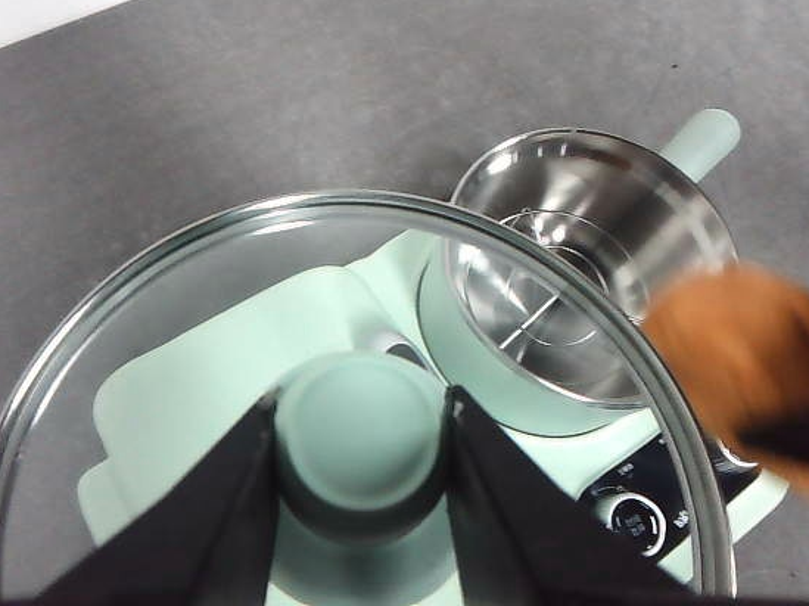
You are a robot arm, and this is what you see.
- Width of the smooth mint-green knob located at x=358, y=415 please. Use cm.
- 2.6 centimetres
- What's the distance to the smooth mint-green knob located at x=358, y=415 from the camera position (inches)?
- 4.4 inches
